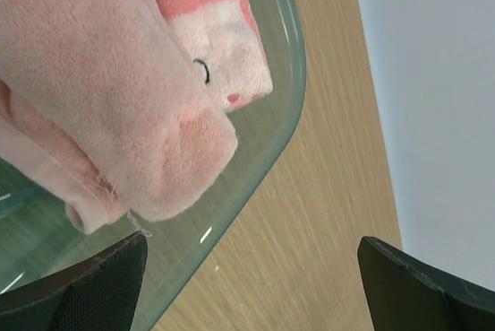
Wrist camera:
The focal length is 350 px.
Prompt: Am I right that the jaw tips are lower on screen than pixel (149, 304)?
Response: No.

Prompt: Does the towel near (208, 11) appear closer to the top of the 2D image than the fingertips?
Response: Yes.

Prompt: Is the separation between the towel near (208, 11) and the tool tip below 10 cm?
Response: No.

